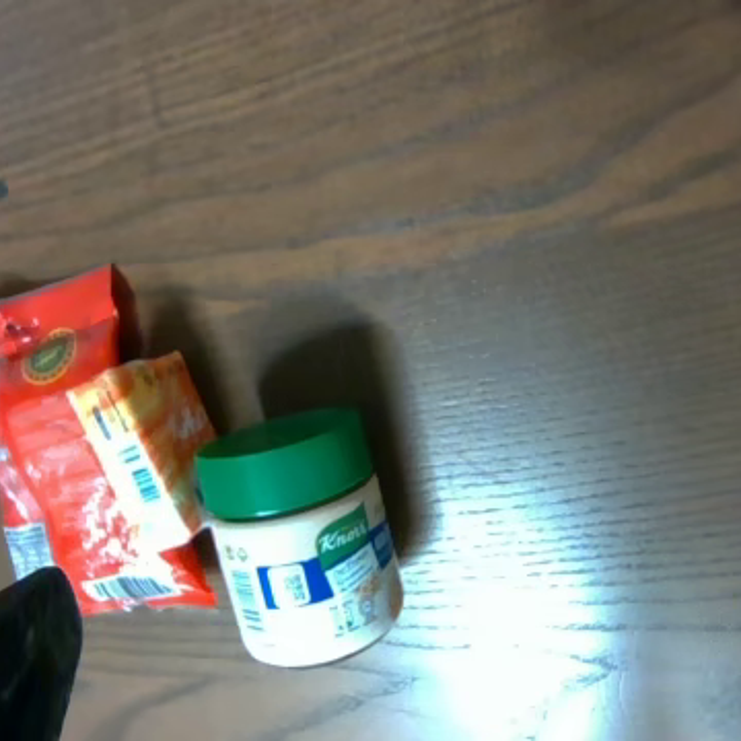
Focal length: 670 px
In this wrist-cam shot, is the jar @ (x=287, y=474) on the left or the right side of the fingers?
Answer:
left
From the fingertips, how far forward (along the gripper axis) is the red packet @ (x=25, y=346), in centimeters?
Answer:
21.1 cm
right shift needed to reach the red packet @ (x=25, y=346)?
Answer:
no
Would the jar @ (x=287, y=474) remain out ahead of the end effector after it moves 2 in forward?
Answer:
yes
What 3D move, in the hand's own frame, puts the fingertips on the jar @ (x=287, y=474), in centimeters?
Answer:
left by 3.9 cm, down by 5.8 cm, forward by 12.3 cm
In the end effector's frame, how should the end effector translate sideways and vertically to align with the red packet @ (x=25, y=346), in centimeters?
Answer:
left by 17.4 cm, down by 4.8 cm
